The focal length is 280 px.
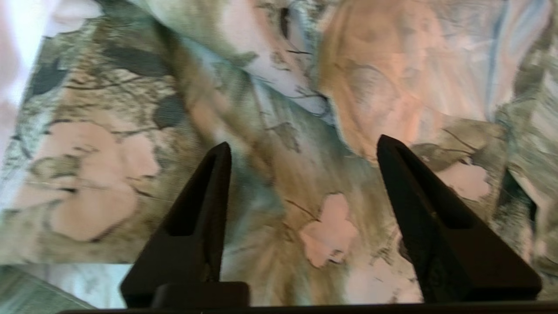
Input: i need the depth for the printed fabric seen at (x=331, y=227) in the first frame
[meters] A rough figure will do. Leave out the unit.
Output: 0.19
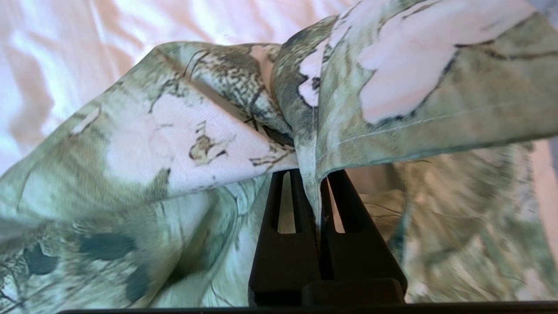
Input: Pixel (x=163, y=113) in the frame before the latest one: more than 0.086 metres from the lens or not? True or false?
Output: True
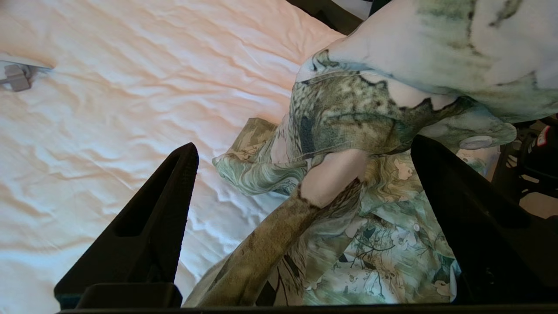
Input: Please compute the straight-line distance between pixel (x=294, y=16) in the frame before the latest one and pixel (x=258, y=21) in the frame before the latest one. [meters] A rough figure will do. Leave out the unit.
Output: 0.04
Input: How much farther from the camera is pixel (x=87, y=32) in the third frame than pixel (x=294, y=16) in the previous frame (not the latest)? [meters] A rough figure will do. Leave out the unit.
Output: 0.32
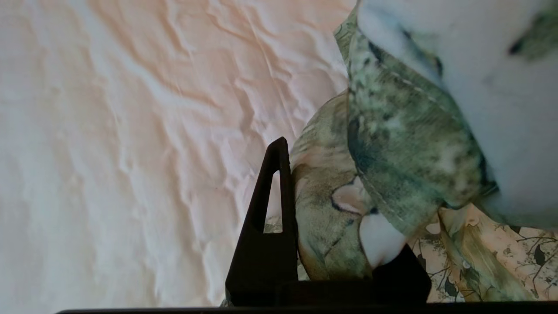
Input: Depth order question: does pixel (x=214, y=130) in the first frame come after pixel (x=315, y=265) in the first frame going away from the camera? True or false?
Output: False
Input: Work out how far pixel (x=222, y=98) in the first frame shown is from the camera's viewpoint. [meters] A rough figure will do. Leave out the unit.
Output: 0.17
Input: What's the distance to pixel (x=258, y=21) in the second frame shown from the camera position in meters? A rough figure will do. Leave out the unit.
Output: 0.28
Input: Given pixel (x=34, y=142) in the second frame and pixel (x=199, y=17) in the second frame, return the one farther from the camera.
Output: pixel (x=199, y=17) in the second frame
